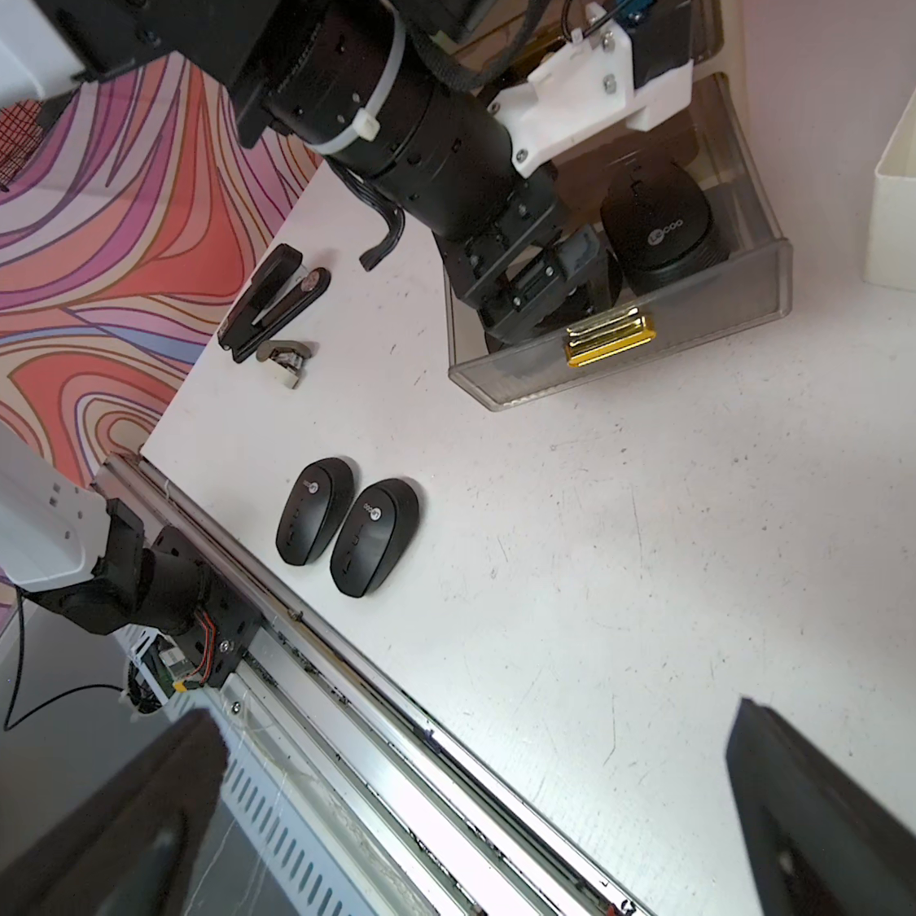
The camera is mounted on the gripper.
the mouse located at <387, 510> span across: 5.6 cm
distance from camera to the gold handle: 33.1 cm
